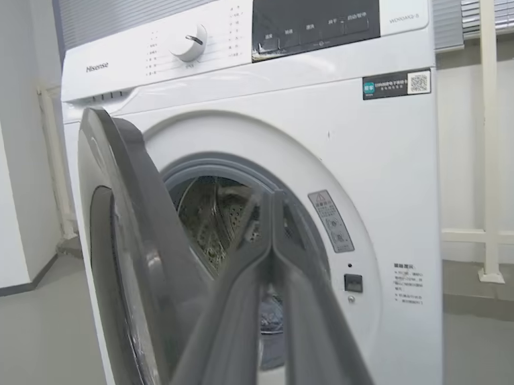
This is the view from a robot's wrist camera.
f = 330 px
Would the round dial make it through a 1 inch-wide passage? Answer yes or no.
Answer:
No.
Need depth of the round dial from the camera. I need it in inches.
Answer:
~16.3 inches.
I want to know how far the round dial @ (188,41) is from the machine @ (260,96). I need it in inches.
Answer:
~4.7 inches.
